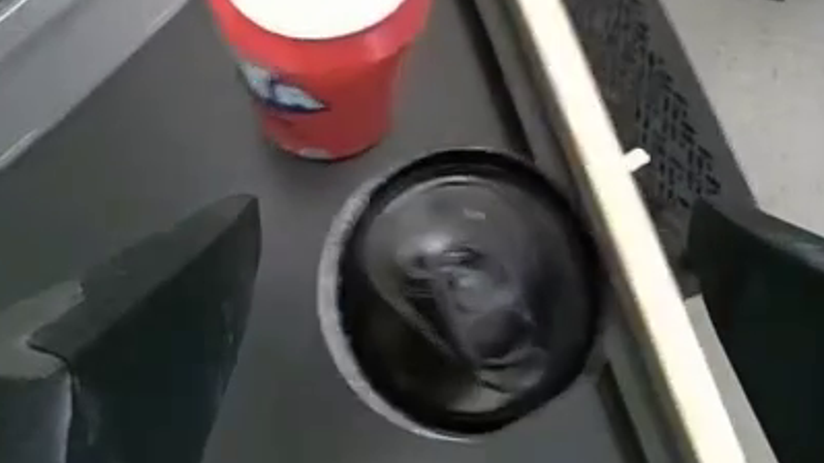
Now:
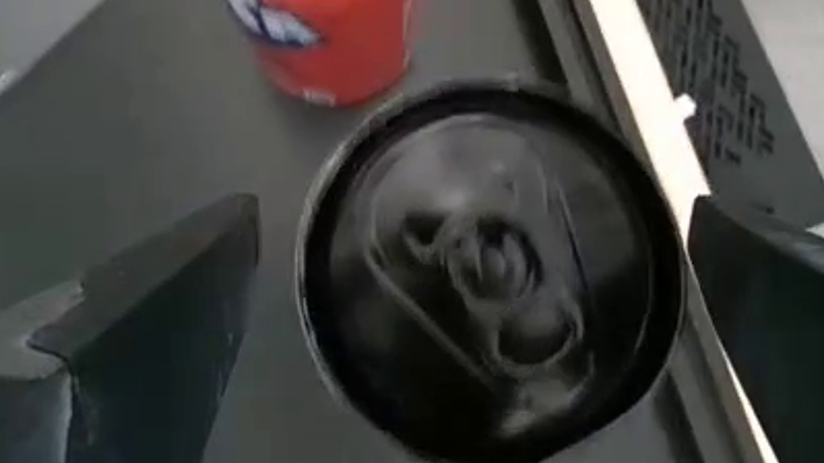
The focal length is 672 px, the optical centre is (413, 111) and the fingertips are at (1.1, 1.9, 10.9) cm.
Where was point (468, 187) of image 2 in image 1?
[451, 226]
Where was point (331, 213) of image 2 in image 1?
[350, 243]
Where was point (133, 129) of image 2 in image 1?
[145, 182]
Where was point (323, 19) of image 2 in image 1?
[325, 92]
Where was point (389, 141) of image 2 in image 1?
[392, 192]
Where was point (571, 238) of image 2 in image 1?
[528, 265]
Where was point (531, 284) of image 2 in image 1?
[499, 296]
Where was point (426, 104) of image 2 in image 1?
[418, 166]
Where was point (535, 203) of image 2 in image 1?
[504, 240]
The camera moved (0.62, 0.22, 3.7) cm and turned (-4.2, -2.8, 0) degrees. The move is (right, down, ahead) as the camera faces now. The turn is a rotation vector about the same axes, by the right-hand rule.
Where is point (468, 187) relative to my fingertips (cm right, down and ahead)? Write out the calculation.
In image 1: (451, 226)
Lens distortion: small
Corrected for the turn = (451, 226) rotated by (4.2, 2.8, 0) degrees = (484, 176)
Disparity in x = 484 - 468 = 16 px
Pixels from centre = 484 - 413 = 71 px
Depth = (focal length · move right - pixels from centre · move ahead) / disparity = (672 · 0.62 - 71 · 3.7) / 16 = (416.64 - 262.7) / 16 = 153.94 / 16 = 9.6 cm
Right of the camera = (x - centre x) · depth / focal length = (468 - 413) · 9.6 / 672 = 0.8 cm
Down from the camera = (y - centre y) · depth / focal length = (187 - 111) · 9.6 / 672 = 1.1 cm
From the fingertips = (right, down, depth) - fingertips = (0.8, 1.1, 9.6) - (1.1, 1.9, 10.9) = (-0.3, -0.8, -1.3) cm
Would closing now pinch that exact spot? maybe
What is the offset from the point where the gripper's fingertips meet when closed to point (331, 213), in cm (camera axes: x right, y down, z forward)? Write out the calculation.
In image 1: (350, 243)
Lens distortion: small
Corrected for the turn = (350, 243) rotated by (4.2, 2.8, 0) degrees = (384, 192)
Disparity in x = 384 - 331 = 53 px
Pixels from centre = 384 - 413 = -29 px
Depth = (focal length · move right - pixels from centre · move ahead) / disparity = (672 · 0.62 - (-29) · 3.7) / 53 = (416.64 - (-107.3)) / 53 = 523.94 / 53 = 9.9 cm
Right of the camera = (x - centre x) · depth / focal length = (331 - 413) · 9.9 / 672 = -1.2 cm
Down from the camera = (y - centre y) · depth / focal length = (213 - 111) · 9.9 / 672 = 1.5 cm
From the fingertips = (right, down, depth) - fingertips = (-1.2, 1.5, 9.9) - (1.1, 1.9, 10.9) = (-2.3, -0.4, -1.0) cm
Would closing now pinch that exact spot? maybe
